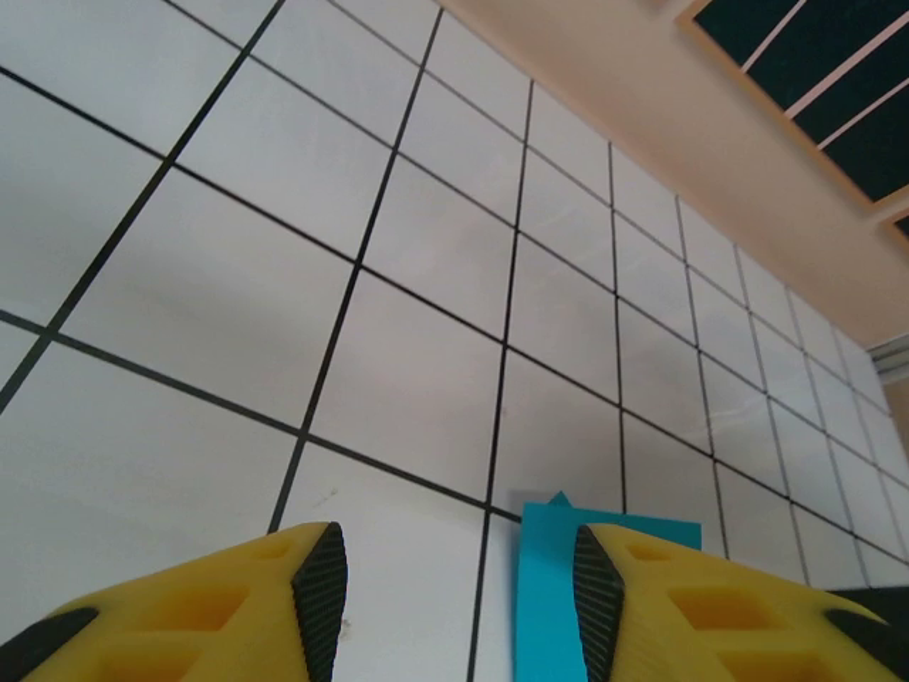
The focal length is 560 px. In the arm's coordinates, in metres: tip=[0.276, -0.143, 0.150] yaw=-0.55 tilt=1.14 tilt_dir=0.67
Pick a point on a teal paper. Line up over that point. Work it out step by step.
Teal paper: pixel (547, 638)
Spot straight below the gripper: (213, 621)
Gap right in the image: about 0.144 m
Gap up in the image: about 0.000 m
Image right, in the arm's axes = (cos(yaw), sin(yaw)) = (cos(-0.55), sin(-0.55)) = (0.853, -0.523)
Image up, in the arm's axes = (-sin(yaw), cos(yaw)) = (0.523, 0.853)
Move = gap right * image right + gap up * image up = 0.144 * (0.853, -0.523) + 0.000 * (0.523, 0.853) = (0.123, -0.075) m
Goal = tip + move = (0.276, -0.143) + (0.123, -0.075) = (0.399, -0.218) m
Length of the move = sqrt(0.123^2 + (-0.075)^2) = 0.144 m
Lined up before the move (within 0.02 m)? 0.144 >= 0.02, so no
